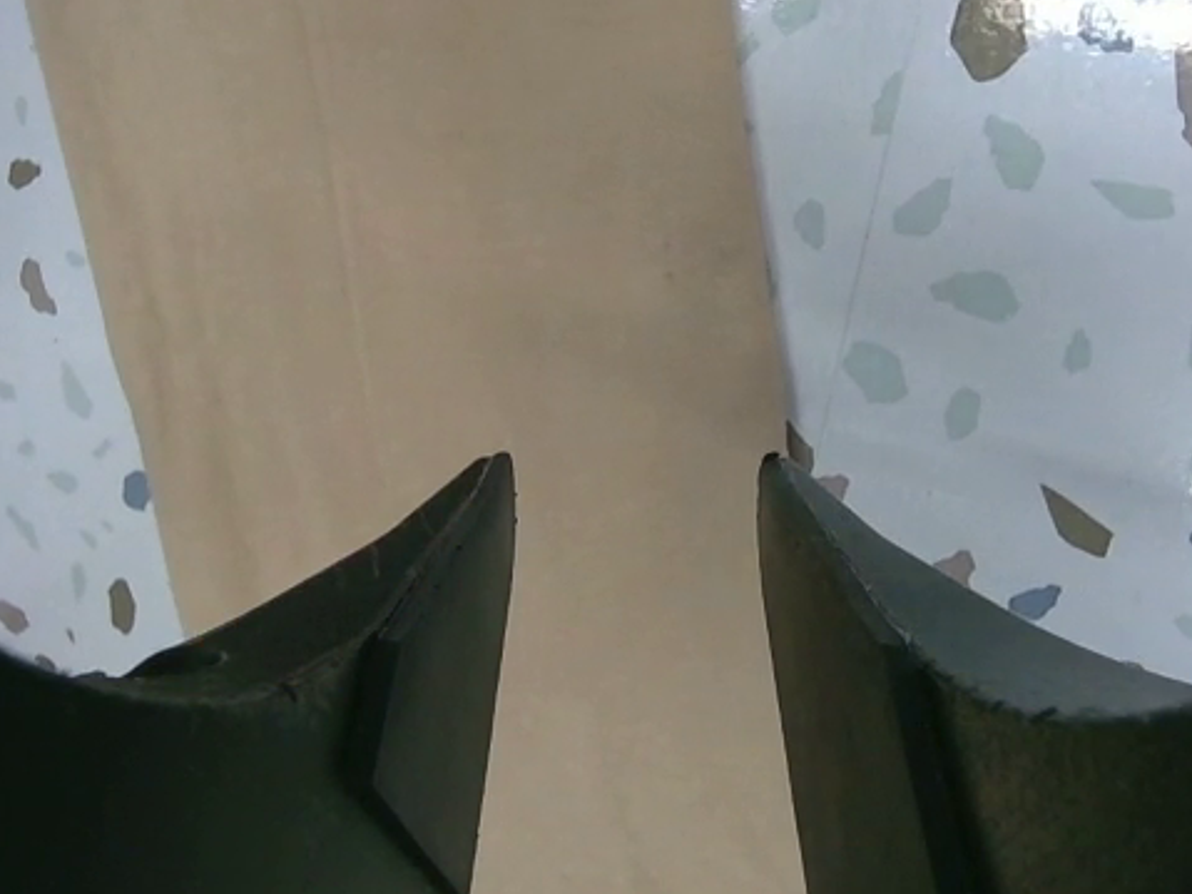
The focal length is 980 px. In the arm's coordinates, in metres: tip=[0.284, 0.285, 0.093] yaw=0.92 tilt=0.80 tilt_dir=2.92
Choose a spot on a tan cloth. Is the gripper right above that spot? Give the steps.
Tan cloth: at (386, 36)
Spot straight below the gripper: (777, 390)
Error right in the picture ~ -0.099 m
Error up in the picture ~ 0.083 m
Picture right, in the arm's axes = (cos(yaw), sin(yaw)) = (cos(0.92), sin(0.92)) = (0.606, 0.796)
Picture up, in the arm's axes = (-sin(yaw), cos(yaw)) = (-0.796, 0.606)
Move = error right * picture right + error up * picture up = -0.099 * (0.606, 0.796) + 0.083 * (-0.796, 0.606) = (-0.126, -0.029) m
Goal = tip + move = (0.284, 0.285) + (-0.126, -0.029) = (0.158, 0.256) m
Length of the move = sqrt((-0.126)**2 + (-0.029)**2) = 0.129 m
Lined up (within 0.02 m)? 0.129 >= 0.02, so no
